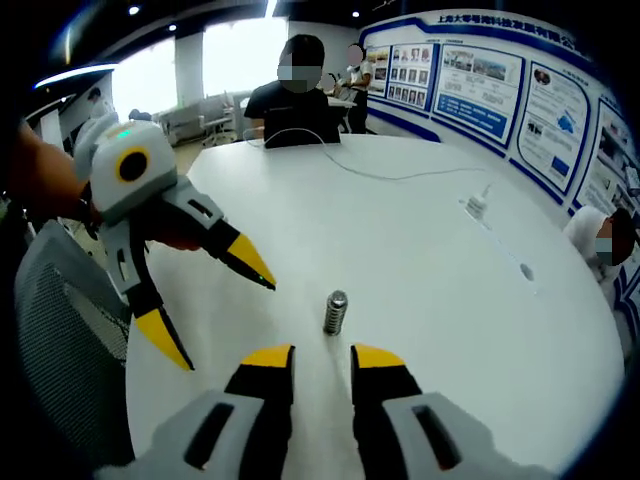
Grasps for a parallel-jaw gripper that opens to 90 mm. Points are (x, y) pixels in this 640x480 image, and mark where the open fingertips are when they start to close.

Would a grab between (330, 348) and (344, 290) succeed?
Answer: Yes

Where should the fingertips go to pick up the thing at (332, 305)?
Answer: [[313, 312], [357, 321]]

